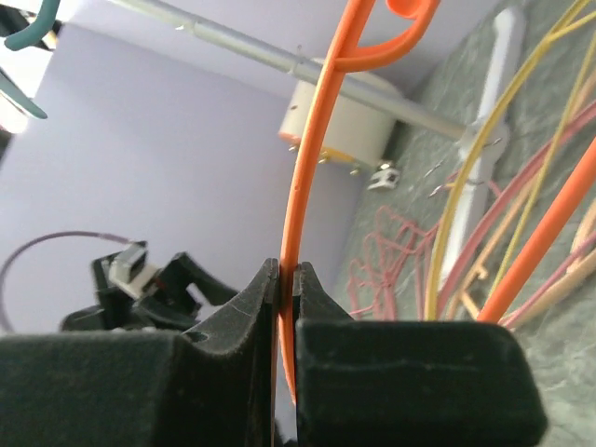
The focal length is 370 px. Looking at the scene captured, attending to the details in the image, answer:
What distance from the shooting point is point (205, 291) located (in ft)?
1.923

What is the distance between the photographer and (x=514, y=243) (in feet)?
1.138

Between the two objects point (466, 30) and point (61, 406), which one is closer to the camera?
point (61, 406)

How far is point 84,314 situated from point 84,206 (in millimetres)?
407

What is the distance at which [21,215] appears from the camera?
0.847 m

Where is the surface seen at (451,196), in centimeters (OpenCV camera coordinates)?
(16.7, -2.7, 41.8)

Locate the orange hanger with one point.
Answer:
(312, 157)

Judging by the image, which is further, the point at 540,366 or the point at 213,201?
the point at 213,201

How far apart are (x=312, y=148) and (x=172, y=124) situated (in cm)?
93.3

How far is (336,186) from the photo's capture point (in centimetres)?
100.3

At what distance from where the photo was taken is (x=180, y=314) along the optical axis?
21.27 inches

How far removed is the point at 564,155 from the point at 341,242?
0.672 m

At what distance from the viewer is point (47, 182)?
2.855 ft

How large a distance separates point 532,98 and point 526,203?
0.142 m

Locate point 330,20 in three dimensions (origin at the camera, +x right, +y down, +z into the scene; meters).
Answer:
(0.049, -0.390, 0.710)

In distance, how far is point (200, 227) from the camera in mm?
921

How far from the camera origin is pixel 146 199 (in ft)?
2.976

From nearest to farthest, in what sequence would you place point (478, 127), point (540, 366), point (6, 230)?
point (540, 366)
point (478, 127)
point (6, 230)
